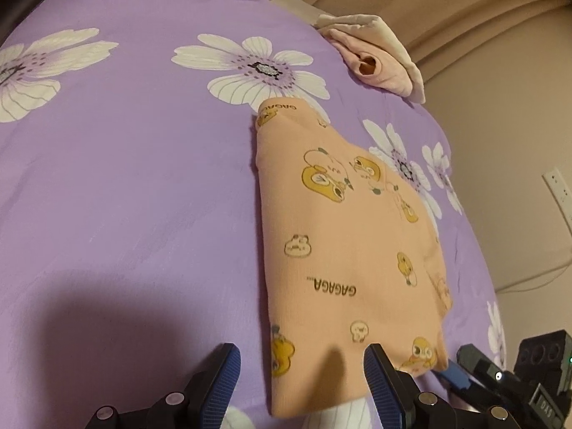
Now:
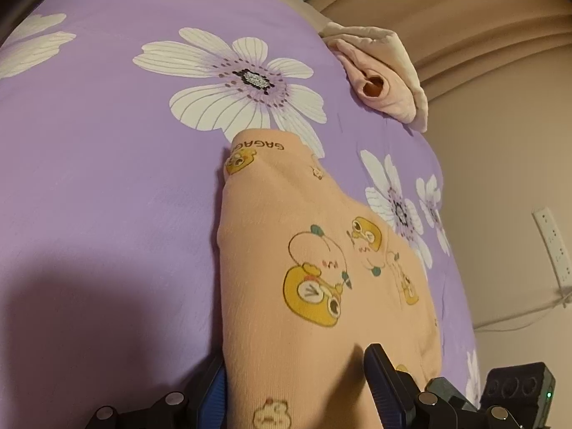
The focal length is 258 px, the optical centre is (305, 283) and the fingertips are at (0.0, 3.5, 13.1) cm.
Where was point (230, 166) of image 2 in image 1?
[260, 120]
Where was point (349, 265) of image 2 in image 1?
[351, 178]
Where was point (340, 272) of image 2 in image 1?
[343, 177]
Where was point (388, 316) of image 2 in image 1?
[388, 221]
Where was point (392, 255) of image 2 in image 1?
[391, 185]
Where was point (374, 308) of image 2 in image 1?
[374, 211]
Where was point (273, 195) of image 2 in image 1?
[290, 132]
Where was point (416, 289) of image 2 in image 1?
[416, 212]
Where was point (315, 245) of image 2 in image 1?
[323, 158]
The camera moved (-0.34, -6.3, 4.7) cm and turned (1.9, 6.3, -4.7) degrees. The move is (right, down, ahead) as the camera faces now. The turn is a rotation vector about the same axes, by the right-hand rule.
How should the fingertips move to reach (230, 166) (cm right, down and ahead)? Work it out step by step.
Same point in image 1: (260, 120)
Lens distortion: too large to triangulate
Depth ≈ 12.9 cm
Right of the camera ≈ -4.2 cm
Down from the camera ≈ -6.5 cm
From the fingertips = (right, down, depth) − fingertips = (-4.2, -6.5, 12.9) − (0.0, 3.5, 13.1) = (-4.2, -10.0, -0.2) cm
Would closing now pinch that exact spot? no
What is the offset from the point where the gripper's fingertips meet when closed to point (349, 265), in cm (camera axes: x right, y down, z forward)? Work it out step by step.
Same point in image 1: (351, 178)
Lens distortion: too large to triangulate
Depth ≈ 14.7 cm
Right of the camera = (x − centre x) × depth / focal length = (349 − 305) × 14.7 / 258 = 2.5 cm
Down from the camera = (y − centre y) × depth / focal length = (265 − 283) × 14.7 / 258 = -1.0 cm
From the fingertips = (right, down, depth) − fingertips = (2.5, -1.0, 14.7) − (0.0, 3.5, 13.1) = (2.5, -4.5, 1.6) cm
Would closing now pinch that exact spot? no
